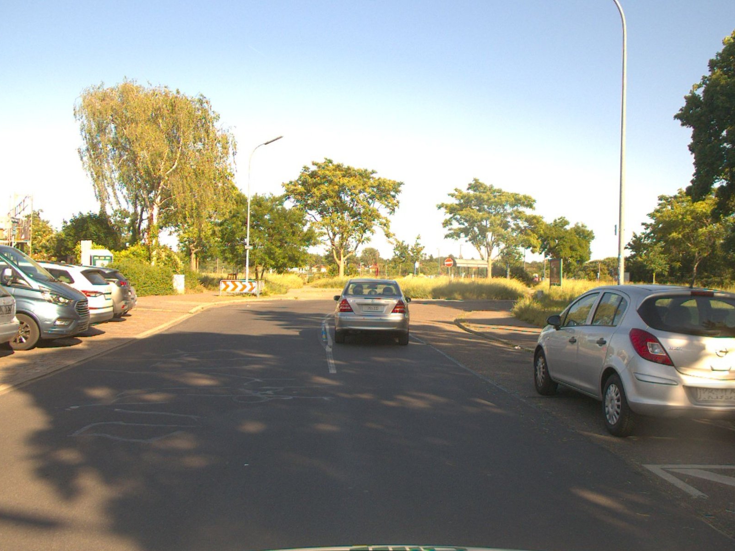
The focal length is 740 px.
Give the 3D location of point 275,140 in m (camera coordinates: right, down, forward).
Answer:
(-5.38, -7.50, 43.19)

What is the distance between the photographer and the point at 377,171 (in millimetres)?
74684

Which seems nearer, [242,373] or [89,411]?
[89,411]

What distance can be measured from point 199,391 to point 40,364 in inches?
176

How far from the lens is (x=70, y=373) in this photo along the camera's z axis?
11352mm

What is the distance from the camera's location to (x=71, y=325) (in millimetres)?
14516

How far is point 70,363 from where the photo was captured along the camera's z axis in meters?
12.8

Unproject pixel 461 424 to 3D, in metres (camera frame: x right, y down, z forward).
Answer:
(0.99, 1.49, 7.79)

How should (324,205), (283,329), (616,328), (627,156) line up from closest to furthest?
(616,328) → (627,156) → (283,329) → (324,205)

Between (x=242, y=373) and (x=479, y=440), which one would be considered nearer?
(x=479, y=440)

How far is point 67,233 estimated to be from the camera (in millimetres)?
52659

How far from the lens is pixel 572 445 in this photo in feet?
22.5

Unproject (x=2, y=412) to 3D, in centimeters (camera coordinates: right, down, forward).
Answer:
(-398, 142, 811)

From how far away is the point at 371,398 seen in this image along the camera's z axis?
928cm

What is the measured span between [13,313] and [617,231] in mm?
13819

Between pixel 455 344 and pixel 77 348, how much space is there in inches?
323

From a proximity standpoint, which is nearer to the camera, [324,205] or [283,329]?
[283,329]

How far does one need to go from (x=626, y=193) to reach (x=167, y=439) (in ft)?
48.7

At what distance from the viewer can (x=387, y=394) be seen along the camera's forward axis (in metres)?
9.67

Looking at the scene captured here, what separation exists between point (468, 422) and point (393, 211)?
66.2 meters

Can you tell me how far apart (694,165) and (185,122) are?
26.1m

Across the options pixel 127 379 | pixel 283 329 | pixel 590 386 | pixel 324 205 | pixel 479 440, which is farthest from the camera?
pixel 324 205

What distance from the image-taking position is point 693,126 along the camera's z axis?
32.3 meters
